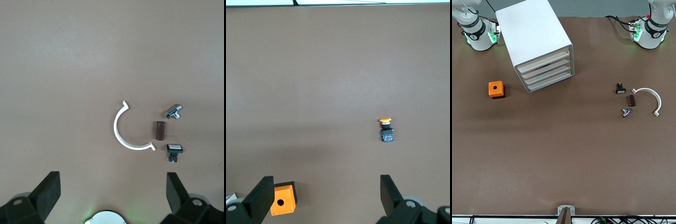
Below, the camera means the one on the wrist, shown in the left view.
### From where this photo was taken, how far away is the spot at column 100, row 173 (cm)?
I'd say 68.2 cm.

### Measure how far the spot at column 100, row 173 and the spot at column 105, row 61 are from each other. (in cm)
That's roughly 40.8 cm.

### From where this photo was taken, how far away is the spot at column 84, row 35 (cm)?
It's roughly 58.7 cm from the lens.

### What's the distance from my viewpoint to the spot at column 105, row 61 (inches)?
The depth is 23.4 in.

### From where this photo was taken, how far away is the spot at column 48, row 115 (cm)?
Somewhere near 65.9 cm.

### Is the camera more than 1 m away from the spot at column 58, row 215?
Nope.

